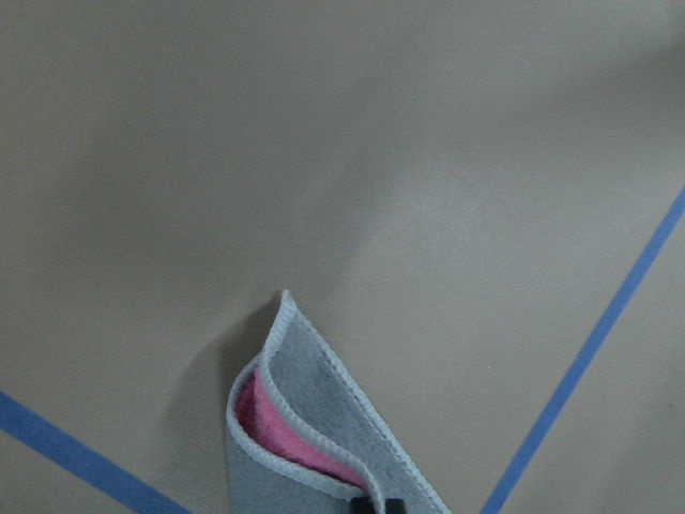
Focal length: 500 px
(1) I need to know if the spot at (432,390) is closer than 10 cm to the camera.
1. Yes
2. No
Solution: 2
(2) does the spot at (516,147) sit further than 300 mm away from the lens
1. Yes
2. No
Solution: 2
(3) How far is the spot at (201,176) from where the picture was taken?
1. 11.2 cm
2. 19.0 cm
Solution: 2
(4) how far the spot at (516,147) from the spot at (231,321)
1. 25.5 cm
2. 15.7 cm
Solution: 2
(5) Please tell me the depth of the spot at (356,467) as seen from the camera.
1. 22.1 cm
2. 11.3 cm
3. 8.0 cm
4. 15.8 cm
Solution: 4
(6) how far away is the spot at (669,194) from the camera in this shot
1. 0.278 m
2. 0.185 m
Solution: 1
